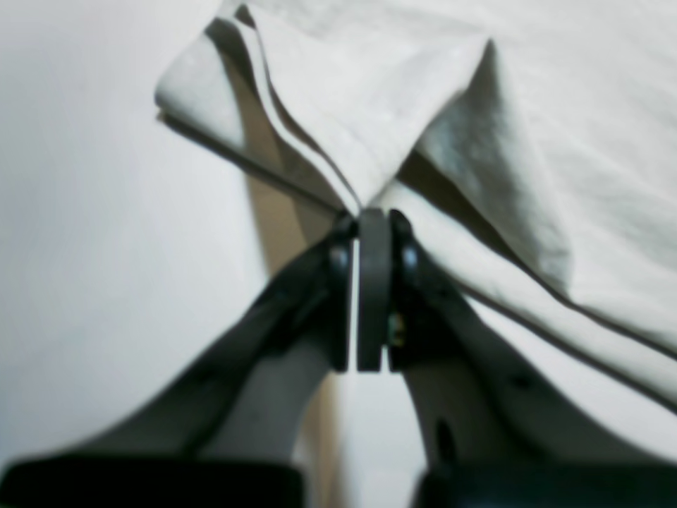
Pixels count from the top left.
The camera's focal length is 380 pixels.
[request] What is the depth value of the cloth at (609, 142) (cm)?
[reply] about 19.1 cm
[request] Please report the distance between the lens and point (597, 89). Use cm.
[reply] about 19.6 cm
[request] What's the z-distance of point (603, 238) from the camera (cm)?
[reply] about 17.8 cm
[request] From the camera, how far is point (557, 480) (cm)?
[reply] about 3.6 cm
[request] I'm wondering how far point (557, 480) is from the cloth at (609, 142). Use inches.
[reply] about 8.3 in
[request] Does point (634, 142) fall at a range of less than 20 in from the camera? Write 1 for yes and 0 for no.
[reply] 1
